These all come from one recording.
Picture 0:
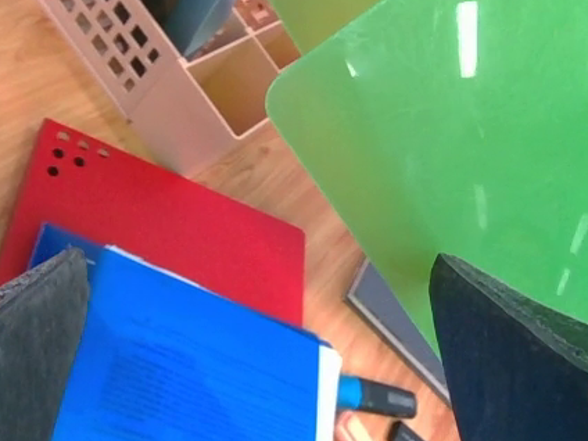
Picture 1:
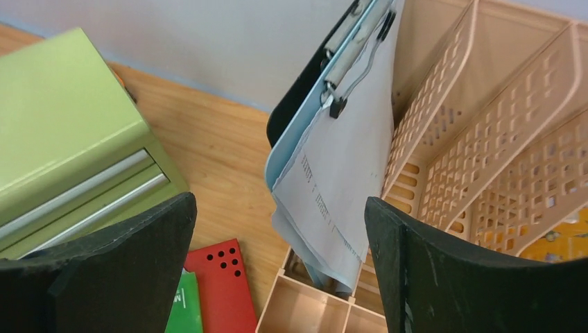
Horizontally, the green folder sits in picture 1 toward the left.
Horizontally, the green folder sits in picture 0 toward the right.
